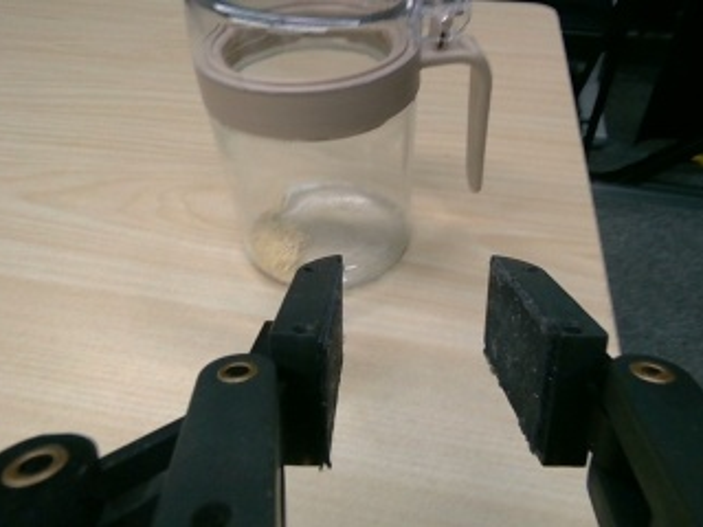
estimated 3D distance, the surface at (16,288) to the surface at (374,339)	6.5 inches
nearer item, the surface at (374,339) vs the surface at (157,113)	the surface at (374,339)
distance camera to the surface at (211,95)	6.2 inches
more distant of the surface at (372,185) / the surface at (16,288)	the surface at (16,288)
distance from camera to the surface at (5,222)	10.0 inches
